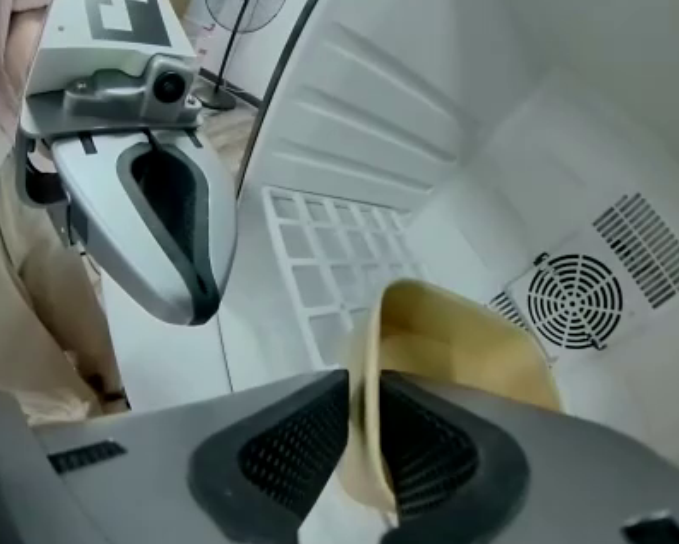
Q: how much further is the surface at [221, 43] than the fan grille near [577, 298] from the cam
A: 1277 mm
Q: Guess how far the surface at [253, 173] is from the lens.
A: 181 mm
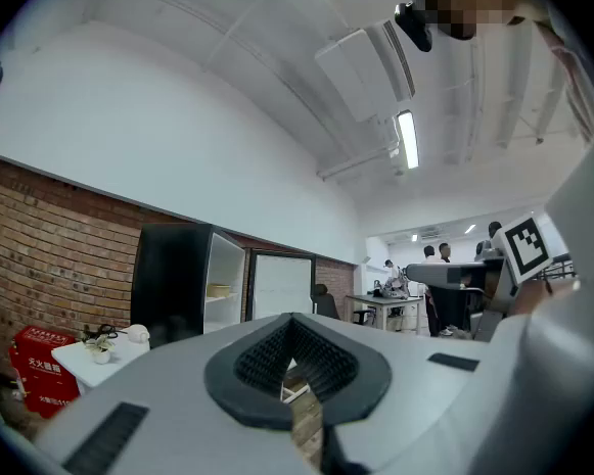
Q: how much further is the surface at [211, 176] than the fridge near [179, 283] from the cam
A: 699 mm
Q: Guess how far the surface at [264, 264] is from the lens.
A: 863 mm
